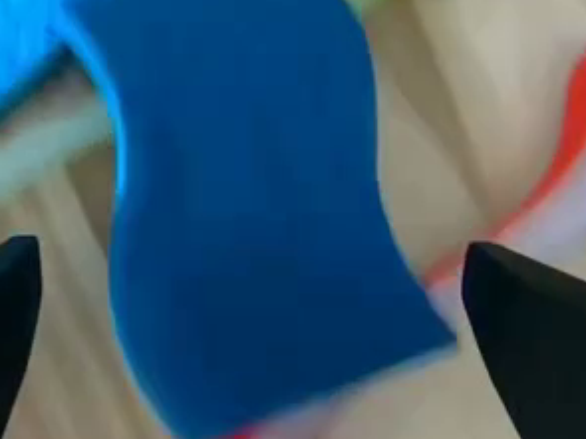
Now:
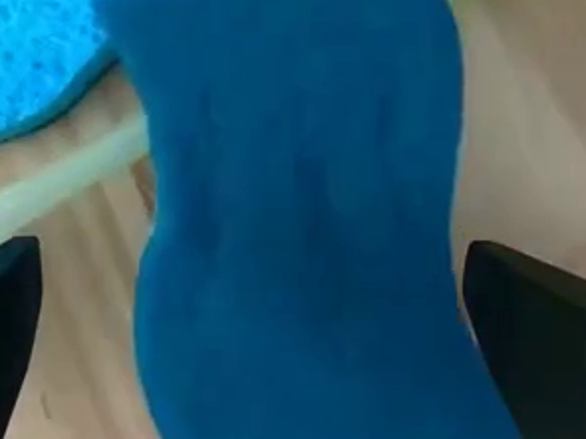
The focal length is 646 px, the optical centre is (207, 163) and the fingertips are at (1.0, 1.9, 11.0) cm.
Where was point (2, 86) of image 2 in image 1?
out of view
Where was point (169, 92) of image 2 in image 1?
[132, 75]
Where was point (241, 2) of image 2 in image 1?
[192, 3]
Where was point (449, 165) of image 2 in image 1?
[372, 148]
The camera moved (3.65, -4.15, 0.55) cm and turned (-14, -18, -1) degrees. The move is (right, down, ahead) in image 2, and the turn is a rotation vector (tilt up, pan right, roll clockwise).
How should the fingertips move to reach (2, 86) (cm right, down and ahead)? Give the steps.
Match in image 1: out of view, so can't triangulate
Estimated depth ≈ 15.2 cm
Right of the camera = (x − centre x) × depth / focal length = (2 − 207) × 15.2 / 646 = -4.8 cm
Down from the camera = (y − centre y) × depth / focal length = (86 − 163) × 15.2 / 646 = -1.8 cm
From the fingertips = (right, down, depth) − fingertips = (-4.8, -1.8, 15.2) − (1.0, 1.9, 11.0) = (-5.8, -3.7, 4.2) cm
Between the fingers? no
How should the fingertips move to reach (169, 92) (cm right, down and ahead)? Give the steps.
Match in image 1: (132, 75)
Lens distortion: small
Without the rotation = (132, 75) rotated by (14, 18, 1) degrees = (343, -98)
Parallax in y = -98 − 92 = -190 px
Pixels from centre = -98 − 163 = -261 px
Depth = (focal length × move down − pixels from centre × move ahead) / parallax = (646 × (-4.15) − (-261) × 0.55) / (-190) = (-2680.9 − (-143.55)) / (-190) = -2537.35 / (-190) = 13.4 cm
Right of the camera = (x − centre x) × depth / focal length = (169 − 207) × 13.4 / 646 = -0.8 cm
Down from the camera = (y − centre y) × depth / focal length = (92 − 163) × 13.4 / 646 = -1.5 cm
From the fingertips = (right, down, depth) − fingertips = (-0.8, -1.5, 13.4) − (1.0, 1.9, 11.0) = (-1.8, -3.4, 2.4) cm
Between the fingers? no
